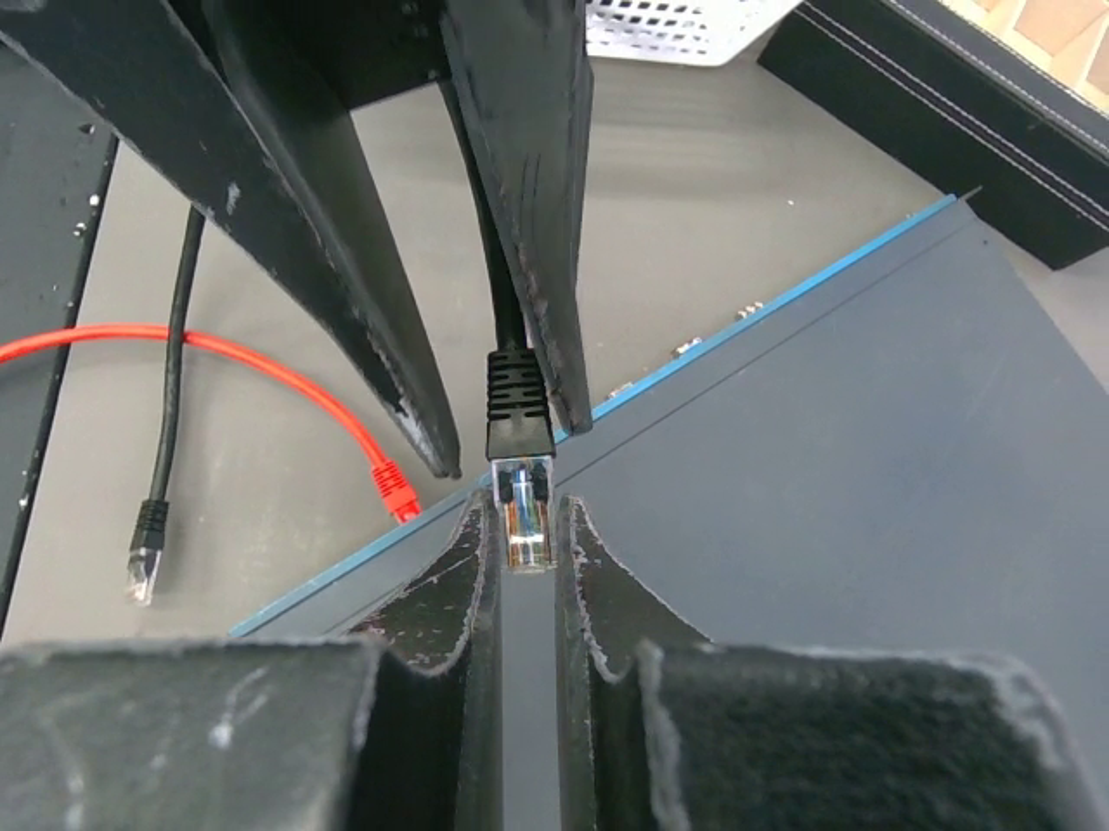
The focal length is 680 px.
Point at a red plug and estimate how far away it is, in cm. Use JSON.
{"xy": [399, 494], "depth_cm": 29.3}
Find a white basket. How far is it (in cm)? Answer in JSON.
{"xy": [702, 33], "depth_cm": 38.3}
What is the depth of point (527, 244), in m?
0.106
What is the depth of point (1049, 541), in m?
0.345
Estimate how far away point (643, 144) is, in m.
0.407
